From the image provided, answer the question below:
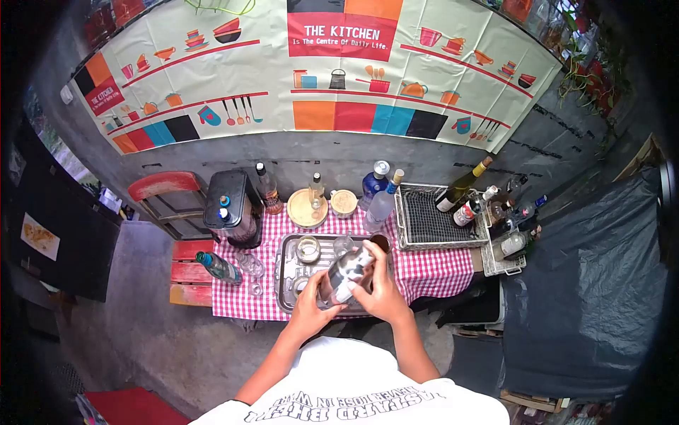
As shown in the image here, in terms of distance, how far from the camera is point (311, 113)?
52.7 cm

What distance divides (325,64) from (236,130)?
1.061 feet

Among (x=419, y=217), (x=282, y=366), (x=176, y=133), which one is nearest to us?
(x=282, y=366)

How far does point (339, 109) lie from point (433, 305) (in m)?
1.37

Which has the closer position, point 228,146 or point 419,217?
point 228,146

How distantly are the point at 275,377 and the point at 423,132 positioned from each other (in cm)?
73.1

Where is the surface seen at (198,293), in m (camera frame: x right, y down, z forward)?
(-0.767, 0.435, 0.938)

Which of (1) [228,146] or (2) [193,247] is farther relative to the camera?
(2) [193,247]

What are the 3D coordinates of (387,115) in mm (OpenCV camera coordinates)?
(127, -264, 539)

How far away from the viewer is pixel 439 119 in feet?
1.78

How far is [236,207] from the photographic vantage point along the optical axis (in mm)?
607

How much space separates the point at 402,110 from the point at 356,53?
21.3 centimetres

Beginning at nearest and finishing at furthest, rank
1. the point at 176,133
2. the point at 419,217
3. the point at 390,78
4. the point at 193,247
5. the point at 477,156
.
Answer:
the point at 390,78 < the point at 176,133 < the point at 477,156 < the point at 419,217 < the point at 193,247

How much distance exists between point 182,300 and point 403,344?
3.727 feet

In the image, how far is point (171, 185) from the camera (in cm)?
71.5

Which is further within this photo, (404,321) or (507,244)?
(507,244)

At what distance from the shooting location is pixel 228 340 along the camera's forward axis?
46.93 inches

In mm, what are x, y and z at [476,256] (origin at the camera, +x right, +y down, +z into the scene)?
(609, 194, 822)

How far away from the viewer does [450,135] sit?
1.969 feet

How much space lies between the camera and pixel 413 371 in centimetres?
32.8

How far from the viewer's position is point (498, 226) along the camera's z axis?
77.5 cm

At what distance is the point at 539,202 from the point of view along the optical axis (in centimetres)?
64.7

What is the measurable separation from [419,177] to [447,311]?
3.486ft
